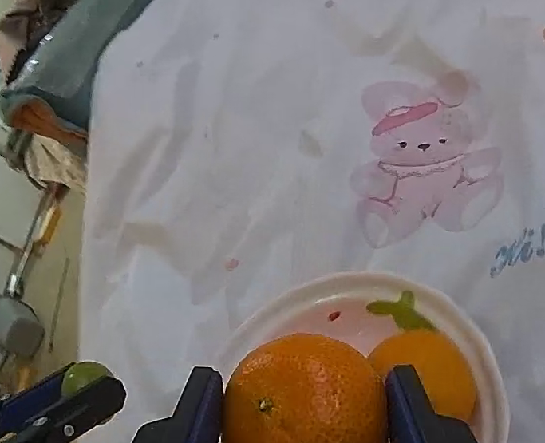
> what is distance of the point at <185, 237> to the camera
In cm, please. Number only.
43.7
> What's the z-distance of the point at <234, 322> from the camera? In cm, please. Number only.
34.9
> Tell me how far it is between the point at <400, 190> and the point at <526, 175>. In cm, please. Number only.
9.3
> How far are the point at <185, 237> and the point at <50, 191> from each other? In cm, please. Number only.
248.4
